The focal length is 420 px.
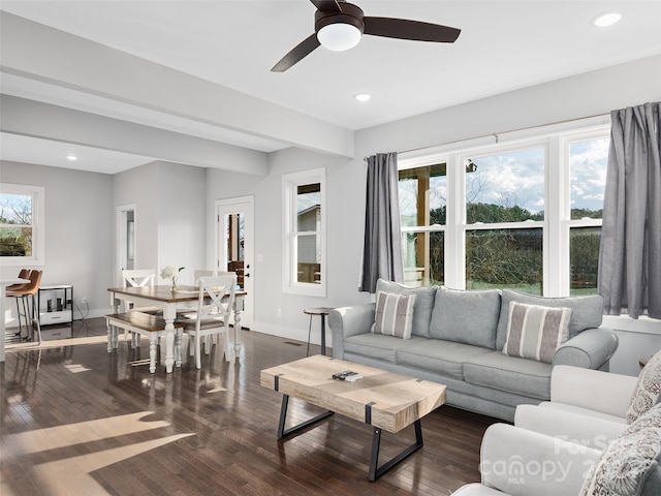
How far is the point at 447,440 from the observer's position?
287 centimetres

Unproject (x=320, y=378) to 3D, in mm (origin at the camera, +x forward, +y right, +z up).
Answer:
(2779, -65, -870)

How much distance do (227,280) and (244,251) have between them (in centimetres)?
217

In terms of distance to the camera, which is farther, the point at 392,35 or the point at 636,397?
the point at 392,35

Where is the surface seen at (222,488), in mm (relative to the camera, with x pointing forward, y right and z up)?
(2270, -587, -1305)

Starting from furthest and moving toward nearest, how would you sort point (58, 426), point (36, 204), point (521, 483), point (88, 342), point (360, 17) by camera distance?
point (36, 204)
point (88, 342)
point (58, 426)
point (360, 17)
point (521, 483)

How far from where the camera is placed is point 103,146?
186 inches

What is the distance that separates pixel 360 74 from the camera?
3699 millimetres

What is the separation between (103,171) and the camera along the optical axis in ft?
26.3

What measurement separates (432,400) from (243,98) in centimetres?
323

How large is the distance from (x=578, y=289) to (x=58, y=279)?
26.8 feet

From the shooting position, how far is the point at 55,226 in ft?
24.9

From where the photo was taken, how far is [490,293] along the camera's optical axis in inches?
147

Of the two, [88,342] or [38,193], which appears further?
[38,193]

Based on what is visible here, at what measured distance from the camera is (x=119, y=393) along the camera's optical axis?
12.4 ft

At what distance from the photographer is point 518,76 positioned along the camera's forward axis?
12.3ft

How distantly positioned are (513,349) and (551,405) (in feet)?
3.45

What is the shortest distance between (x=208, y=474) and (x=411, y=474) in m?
1.18

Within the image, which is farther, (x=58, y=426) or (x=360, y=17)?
(x=58, y=426)

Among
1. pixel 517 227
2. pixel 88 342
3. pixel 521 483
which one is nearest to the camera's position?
pixel 521 483

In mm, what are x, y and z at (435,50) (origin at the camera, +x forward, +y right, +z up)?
(3232, 811, 1531)

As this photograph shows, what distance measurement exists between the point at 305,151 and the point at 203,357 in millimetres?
3071

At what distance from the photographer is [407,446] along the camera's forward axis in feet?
9.10
